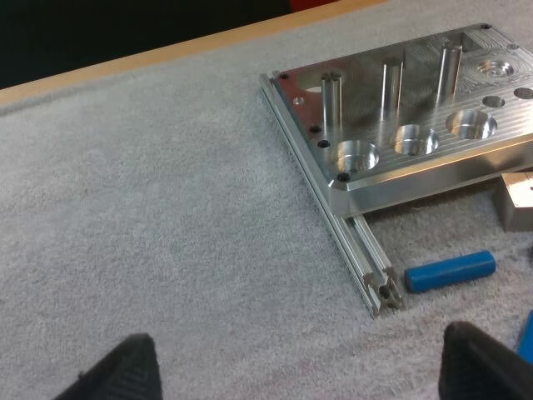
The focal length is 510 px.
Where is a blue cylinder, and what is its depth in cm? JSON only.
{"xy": [463, 268], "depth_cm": 37.9}
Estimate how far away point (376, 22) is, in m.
0.694
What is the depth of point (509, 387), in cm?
8.0
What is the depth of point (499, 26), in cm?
65.0
